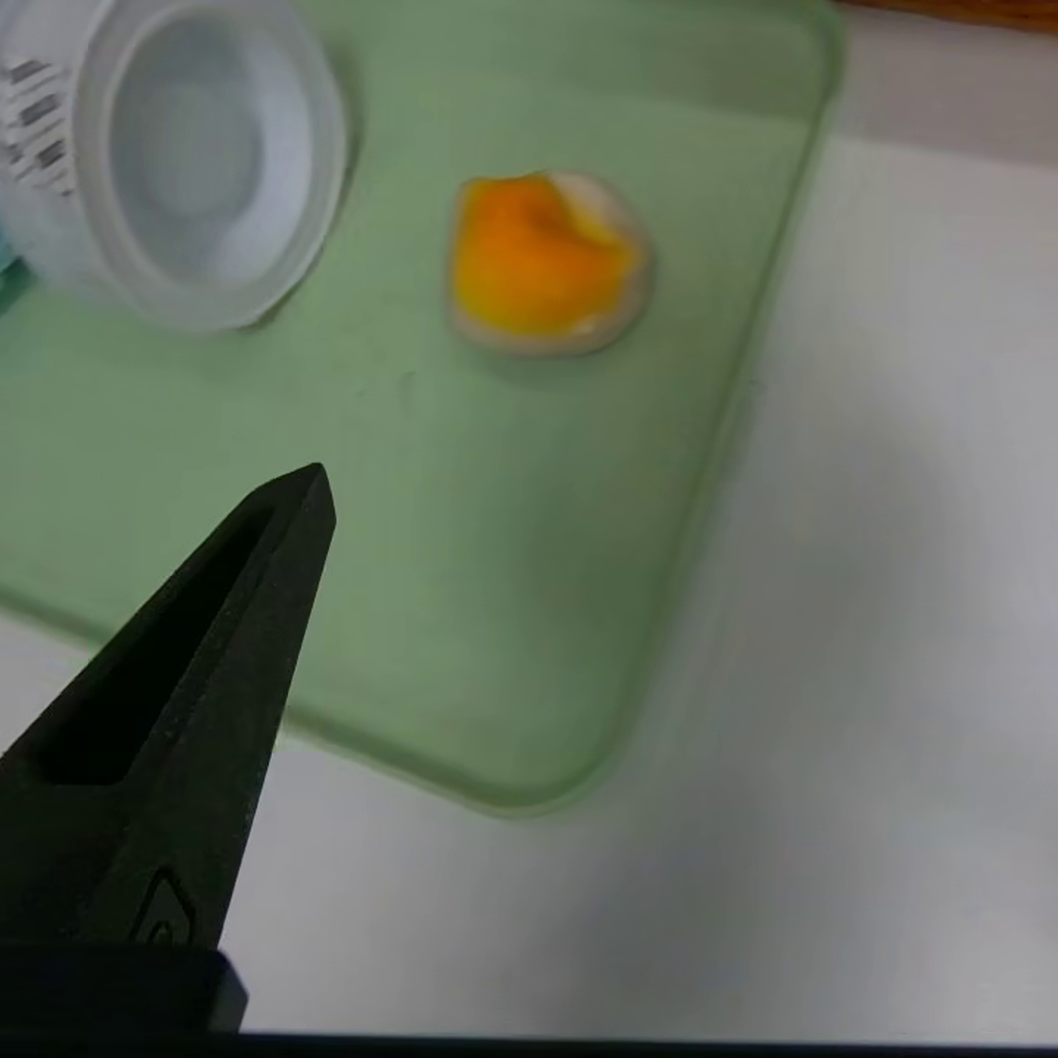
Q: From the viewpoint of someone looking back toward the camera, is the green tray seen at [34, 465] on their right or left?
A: right
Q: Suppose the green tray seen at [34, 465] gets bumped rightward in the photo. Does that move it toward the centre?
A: yes
